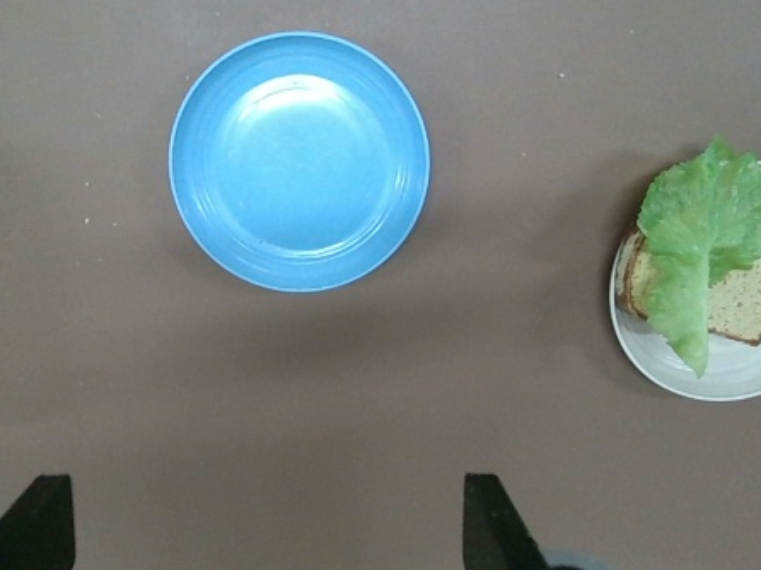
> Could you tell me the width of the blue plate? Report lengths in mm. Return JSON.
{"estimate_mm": 197}
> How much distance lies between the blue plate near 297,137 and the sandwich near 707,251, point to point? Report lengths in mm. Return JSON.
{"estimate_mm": 309}
